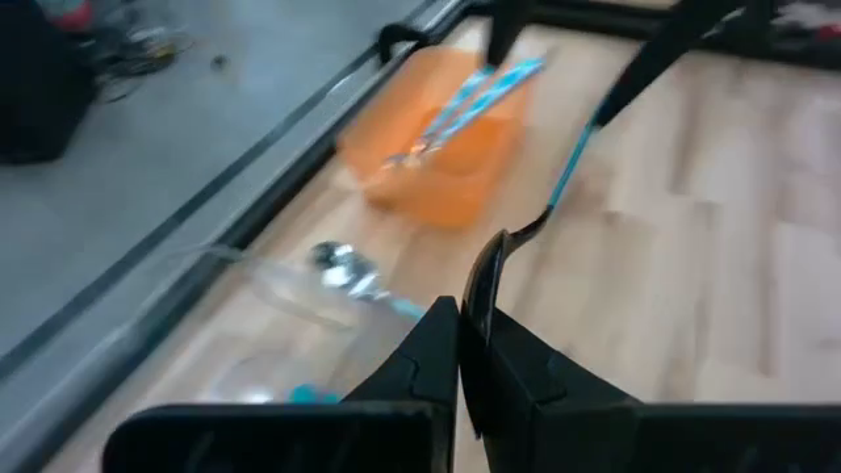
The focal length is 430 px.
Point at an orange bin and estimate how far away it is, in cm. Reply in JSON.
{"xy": [439, 191], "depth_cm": 34.5}
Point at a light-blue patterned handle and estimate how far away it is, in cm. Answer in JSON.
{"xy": [530, 66], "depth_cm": 40.3}
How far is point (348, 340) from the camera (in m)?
0.314
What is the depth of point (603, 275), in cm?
33.8
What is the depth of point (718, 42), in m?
0.530
